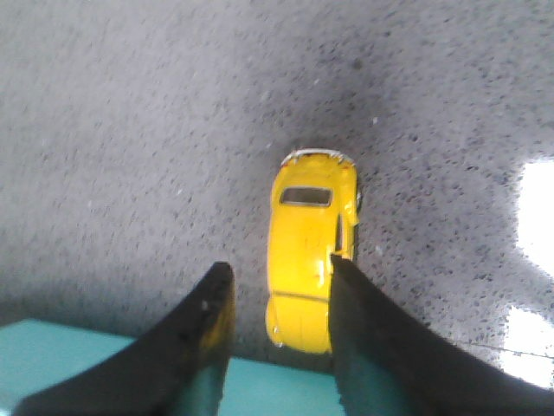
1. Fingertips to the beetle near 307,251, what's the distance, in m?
approx. 0.088 m
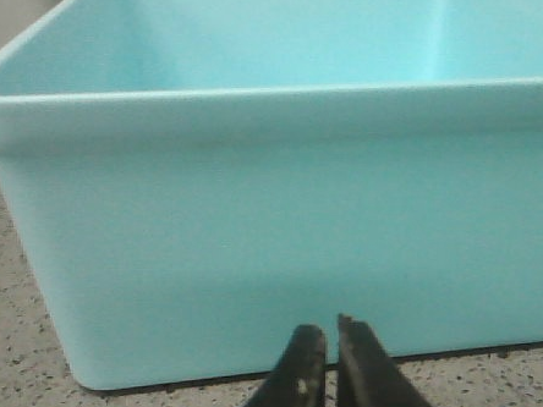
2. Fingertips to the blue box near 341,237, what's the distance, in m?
approx. 0.068 m
